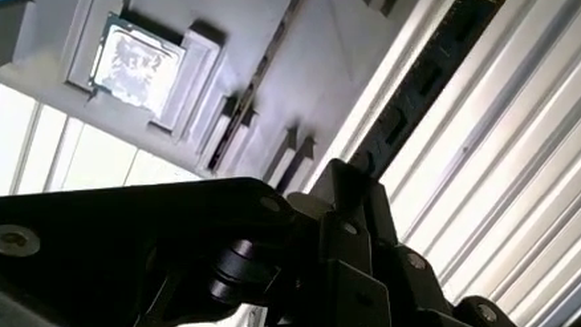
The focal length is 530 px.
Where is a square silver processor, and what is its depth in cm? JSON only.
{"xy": [135, 69], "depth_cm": 24.9}
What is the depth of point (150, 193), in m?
0.10
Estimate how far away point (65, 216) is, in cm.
8.1
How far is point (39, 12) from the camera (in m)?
0.24
